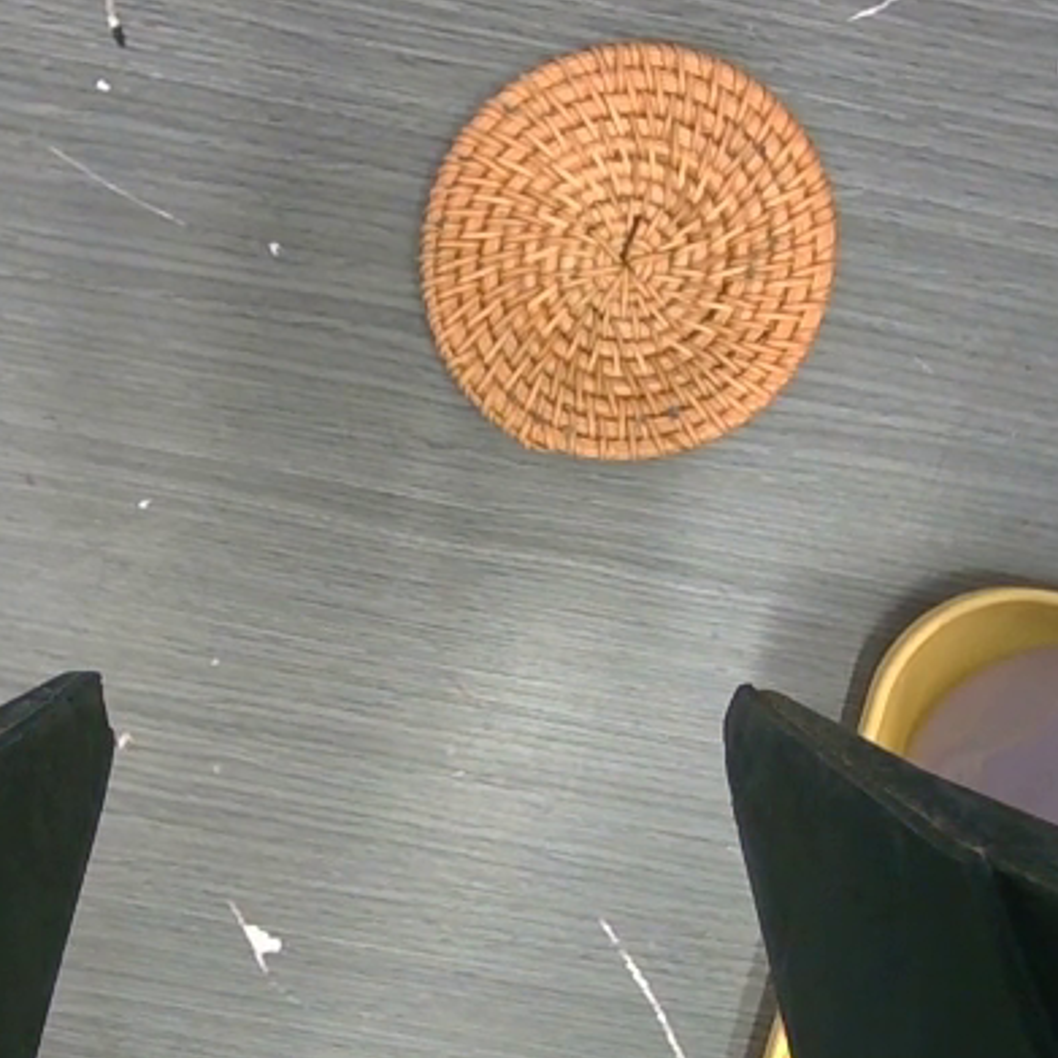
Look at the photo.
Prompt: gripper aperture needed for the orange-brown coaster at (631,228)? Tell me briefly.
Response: 0.098m wide.

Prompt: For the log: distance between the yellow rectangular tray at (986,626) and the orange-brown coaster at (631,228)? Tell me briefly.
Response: approx 0.133m

